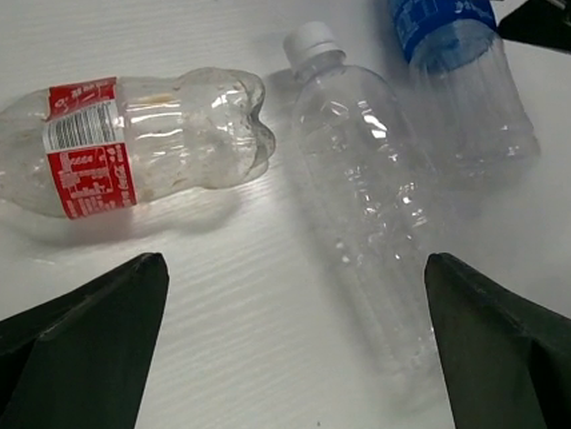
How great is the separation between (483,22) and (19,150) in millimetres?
275

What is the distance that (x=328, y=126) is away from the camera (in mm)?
309

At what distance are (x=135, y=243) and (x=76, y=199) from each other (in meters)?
0.049

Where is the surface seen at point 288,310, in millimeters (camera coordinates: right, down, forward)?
(2, 52, 285)

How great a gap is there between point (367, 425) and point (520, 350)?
0.221 m

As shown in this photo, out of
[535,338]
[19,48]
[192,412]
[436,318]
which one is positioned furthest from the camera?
[19,48]

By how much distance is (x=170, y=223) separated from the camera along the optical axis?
0.277 meters

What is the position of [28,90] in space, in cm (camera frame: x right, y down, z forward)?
(-13.2, -6.4, 27.3)

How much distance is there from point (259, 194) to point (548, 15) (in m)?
0.203

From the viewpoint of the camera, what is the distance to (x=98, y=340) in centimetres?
10.6

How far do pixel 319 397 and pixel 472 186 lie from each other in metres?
0.179

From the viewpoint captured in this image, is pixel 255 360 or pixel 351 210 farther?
pixel 351 210

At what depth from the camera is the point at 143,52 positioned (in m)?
0.301

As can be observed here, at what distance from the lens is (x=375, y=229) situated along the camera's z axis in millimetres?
315

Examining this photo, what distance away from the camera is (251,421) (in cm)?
26.2

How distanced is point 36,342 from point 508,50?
0.424 metres

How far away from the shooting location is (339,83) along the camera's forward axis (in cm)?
29.2

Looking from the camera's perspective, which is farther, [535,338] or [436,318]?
[436,318]

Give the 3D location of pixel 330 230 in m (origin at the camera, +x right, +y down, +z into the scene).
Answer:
(0.027, 0.009, 0.307)

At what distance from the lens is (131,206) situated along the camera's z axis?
247 millimetres

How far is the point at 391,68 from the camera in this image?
36.0cm

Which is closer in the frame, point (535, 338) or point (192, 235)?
point (535, 338)

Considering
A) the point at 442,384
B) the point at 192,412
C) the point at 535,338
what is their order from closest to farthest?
the point at 535,338, the point at 192,412, the point at 442,384
